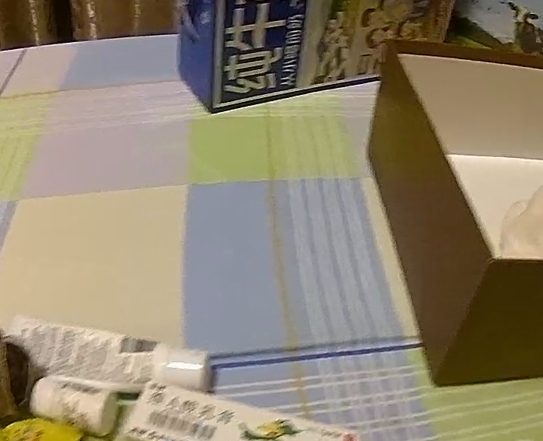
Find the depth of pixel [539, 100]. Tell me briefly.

Looking through the camera, pixel [539, 100] is about 48.5 cm away.

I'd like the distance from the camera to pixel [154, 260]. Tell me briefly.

Pixel [154, 260] has a depth from the camera of 41.7 cm.

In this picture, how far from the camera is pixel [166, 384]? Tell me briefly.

The estimated depth of pixel [166, 384] from the camera is 32.9 cm.

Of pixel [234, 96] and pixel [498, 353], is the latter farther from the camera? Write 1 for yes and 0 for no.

0

